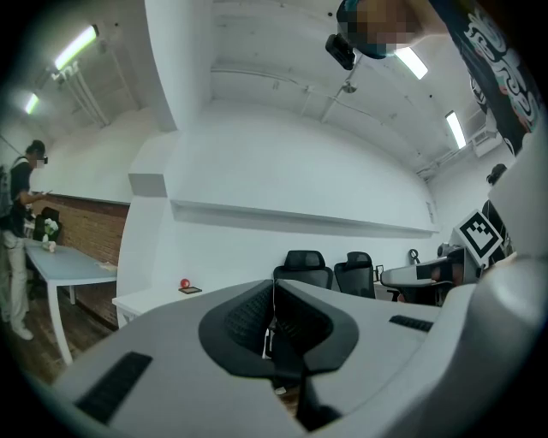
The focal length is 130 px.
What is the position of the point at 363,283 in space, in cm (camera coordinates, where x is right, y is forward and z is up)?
(95.9, 115.4, -71.9)

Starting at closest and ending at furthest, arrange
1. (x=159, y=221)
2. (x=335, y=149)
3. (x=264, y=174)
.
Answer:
(x=159, y=221), (x=264, y=174), (x=335, y=149)

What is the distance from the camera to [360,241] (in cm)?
147.8

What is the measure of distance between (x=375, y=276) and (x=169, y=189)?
2525 mm

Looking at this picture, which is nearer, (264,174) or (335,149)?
(264,174)

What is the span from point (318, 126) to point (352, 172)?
936 millimetres

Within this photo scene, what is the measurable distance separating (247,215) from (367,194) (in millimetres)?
1623

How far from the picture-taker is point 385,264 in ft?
4.873

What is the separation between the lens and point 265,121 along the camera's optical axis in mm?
1538

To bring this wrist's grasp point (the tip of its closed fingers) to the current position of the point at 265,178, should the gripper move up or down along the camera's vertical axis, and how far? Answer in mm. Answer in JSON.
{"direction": "up", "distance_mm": 441}

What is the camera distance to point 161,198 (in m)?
0.948

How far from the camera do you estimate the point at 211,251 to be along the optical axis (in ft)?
3.605

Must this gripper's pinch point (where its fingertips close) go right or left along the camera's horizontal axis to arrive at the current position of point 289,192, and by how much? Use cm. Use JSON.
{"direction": "right", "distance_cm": 14.0}

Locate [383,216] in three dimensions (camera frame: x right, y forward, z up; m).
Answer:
(1.545, 1.537, 0.020)

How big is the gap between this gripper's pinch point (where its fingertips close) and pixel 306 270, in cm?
113.9

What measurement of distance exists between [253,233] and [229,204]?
0.347 m

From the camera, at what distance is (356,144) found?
6.237 feet

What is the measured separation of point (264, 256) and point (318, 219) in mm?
697

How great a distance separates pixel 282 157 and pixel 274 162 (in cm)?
13.9

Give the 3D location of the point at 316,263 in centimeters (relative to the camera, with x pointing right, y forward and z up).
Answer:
(38.2, 112.6, -42.1)

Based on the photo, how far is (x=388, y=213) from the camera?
1.587 metres

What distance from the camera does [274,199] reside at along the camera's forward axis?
1204mm

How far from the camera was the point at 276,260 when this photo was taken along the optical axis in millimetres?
1206

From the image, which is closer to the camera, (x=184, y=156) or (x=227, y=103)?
(x=184, y=156)

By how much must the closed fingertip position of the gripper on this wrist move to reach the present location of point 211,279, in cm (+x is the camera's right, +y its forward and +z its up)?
(-57.1, 92.0, -50.3)

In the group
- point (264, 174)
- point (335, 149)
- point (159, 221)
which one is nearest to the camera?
point (159, 221)

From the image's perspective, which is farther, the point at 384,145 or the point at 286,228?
the point at 384,145
